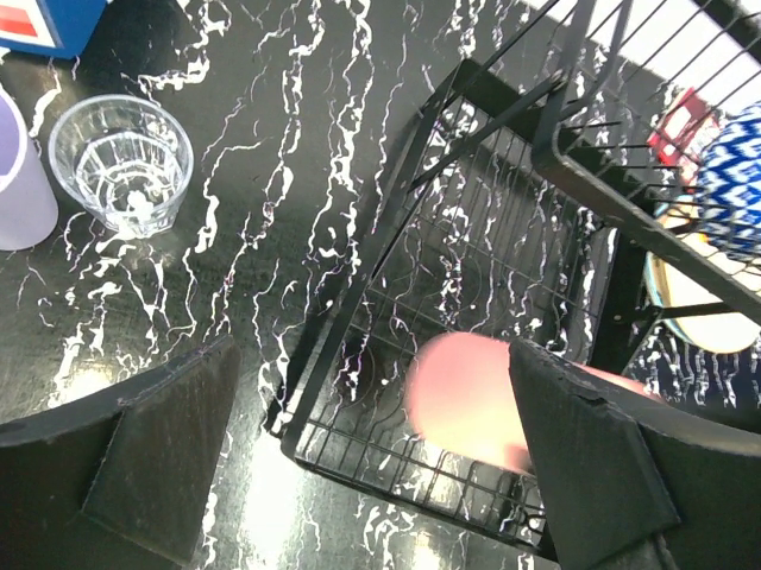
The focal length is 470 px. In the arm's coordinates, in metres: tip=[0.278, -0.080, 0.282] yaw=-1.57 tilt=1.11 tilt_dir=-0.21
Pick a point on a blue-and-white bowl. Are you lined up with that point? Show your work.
Blue-and-white bowl: at (728, 195)
Going straight down, the gripper lands at: (257, 369)
Gap right in the image ~ 0.270 m
Gap up in the image ~ 0.115 m
Image right, in the arm's axes = (cos(yaw), sin(yaw)) = (cos(-1.57), sin(-1.57)) = (0.001, -1.000)
Image up, in the arm's axes = (-sin(yaw), cos(yaw)) = (1.000, 0.001)
Move = gap right * image right + gap up * image up = 0.270 * (0.001, -1.000) + 0.115 * (1.000, 0.001) = (0.115, -0.270) m
Goal = tip + move = (0.278, -0.080) + (0.115, -0.270) = (0.393, -0.350) m
Length of the move = sqrt(0.115**2 + (-0.270)**2) = 0.293 m
Lined up (within 0.02 m)? 0.293 >= 0.02, so no
